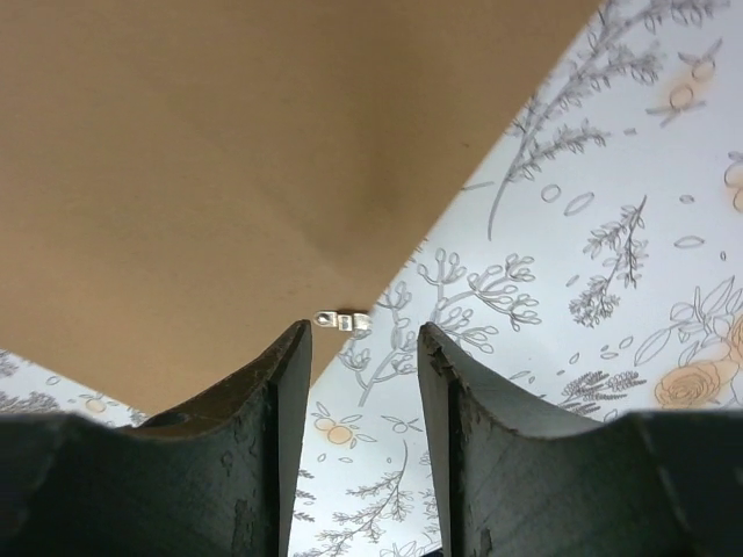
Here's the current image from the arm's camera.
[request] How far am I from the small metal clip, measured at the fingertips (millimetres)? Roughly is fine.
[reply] about 40 millimetres
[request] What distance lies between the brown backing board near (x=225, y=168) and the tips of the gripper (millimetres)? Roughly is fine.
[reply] about 76 millimetres
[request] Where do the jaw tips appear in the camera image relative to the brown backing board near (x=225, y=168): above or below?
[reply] below
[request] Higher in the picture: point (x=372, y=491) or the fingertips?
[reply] the fingertips
